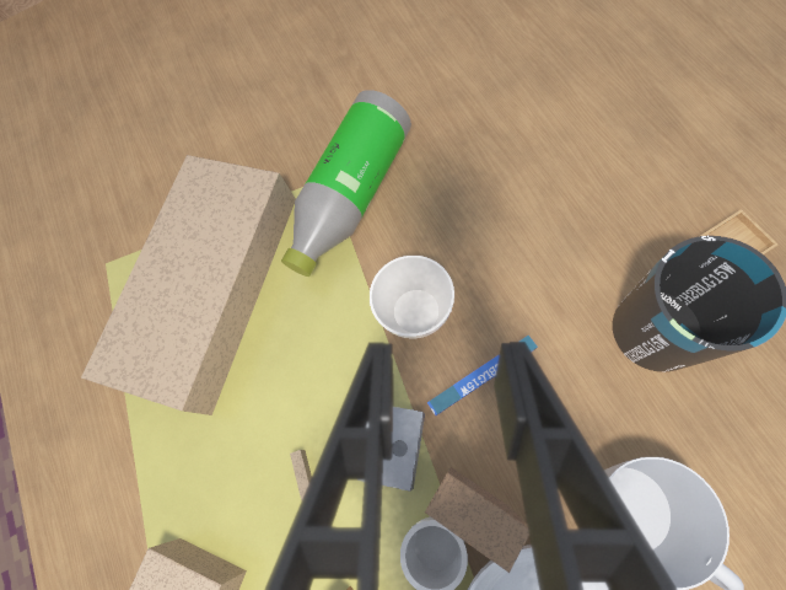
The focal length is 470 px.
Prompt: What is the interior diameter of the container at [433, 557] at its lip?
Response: ~0.04 m.

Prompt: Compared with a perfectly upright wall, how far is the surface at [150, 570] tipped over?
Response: ~90°.

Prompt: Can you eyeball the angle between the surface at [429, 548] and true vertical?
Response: ~90°.

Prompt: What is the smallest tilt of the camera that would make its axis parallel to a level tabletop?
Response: ~70°.

